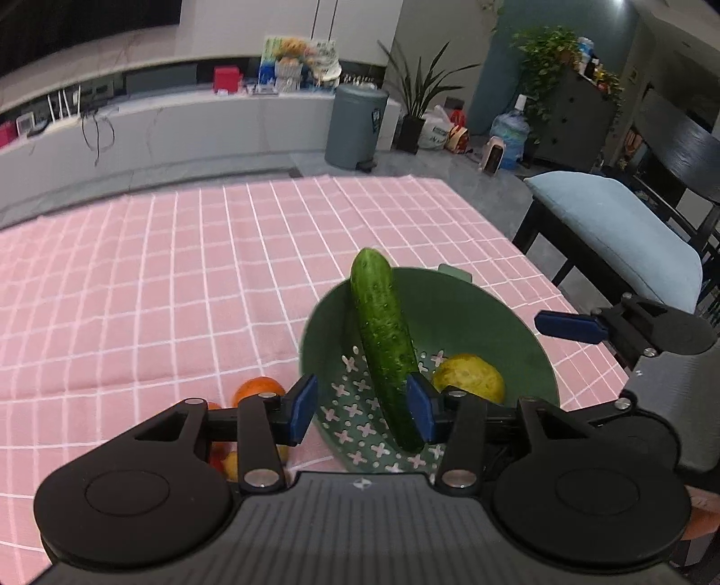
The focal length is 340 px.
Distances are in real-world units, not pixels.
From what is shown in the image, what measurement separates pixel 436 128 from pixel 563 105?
1155mm

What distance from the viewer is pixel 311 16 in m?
1.24

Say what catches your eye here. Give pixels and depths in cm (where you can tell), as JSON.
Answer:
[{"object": "pink checked cloth", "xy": [180, 279], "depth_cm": 32.7}, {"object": "pale blue cushion", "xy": [621, 225], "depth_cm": 47.6}, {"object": "orange fruit", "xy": [259, 389]}, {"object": "green colander-style bowl", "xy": [518, 315]}, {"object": "cucumber", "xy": [383, 342], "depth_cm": 23.5}]

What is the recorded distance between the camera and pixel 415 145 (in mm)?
1856

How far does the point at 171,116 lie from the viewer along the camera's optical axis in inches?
45.12

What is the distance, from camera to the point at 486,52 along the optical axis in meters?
1.69

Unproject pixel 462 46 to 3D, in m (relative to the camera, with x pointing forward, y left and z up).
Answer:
(1.628, -0.644, 1.642)

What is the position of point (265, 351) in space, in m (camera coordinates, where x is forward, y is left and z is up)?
(0.286, 0.085, -0.044)

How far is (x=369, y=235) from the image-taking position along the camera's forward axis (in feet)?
1.46

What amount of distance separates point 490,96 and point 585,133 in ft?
3.37

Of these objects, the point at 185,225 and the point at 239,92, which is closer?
the point at 185,225

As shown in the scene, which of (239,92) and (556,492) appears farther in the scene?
(239,92)

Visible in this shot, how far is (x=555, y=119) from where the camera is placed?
6.512 feet

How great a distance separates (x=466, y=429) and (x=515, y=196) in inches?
79.40

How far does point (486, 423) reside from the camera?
9.1 cm

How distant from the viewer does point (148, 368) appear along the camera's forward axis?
9.72 inches

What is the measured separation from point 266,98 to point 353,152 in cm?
49.4

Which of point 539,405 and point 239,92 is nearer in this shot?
point 539,405
